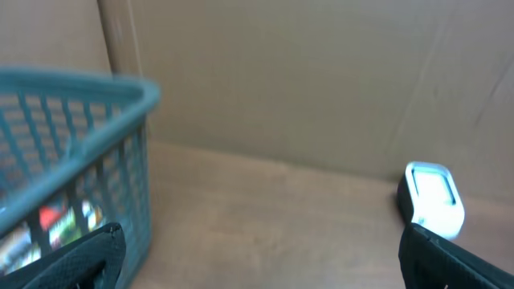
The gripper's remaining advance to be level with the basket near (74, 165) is 11.5 centimetres.
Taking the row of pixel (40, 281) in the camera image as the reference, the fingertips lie above it.
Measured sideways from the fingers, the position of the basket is 15.3 centimetres to the left.
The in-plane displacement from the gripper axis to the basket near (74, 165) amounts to 15.3 centimetres to the left and 3.8 centimetres down.
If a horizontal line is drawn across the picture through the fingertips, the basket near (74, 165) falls above it.
